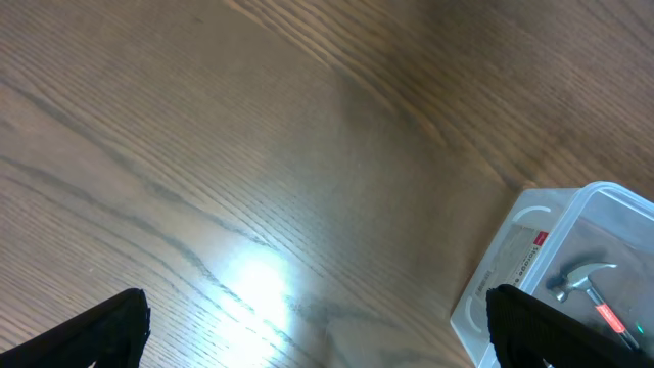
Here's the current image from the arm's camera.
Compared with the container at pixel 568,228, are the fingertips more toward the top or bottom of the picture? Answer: Bottom
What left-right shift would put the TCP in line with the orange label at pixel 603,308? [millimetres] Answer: Right: 280mm
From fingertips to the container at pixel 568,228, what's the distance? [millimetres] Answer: 232mm
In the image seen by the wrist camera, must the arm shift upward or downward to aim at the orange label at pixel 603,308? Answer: Down
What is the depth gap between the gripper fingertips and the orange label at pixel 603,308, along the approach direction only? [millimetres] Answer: 176mm
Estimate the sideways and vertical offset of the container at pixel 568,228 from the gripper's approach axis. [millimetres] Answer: Right: 178mm, down: 64mm
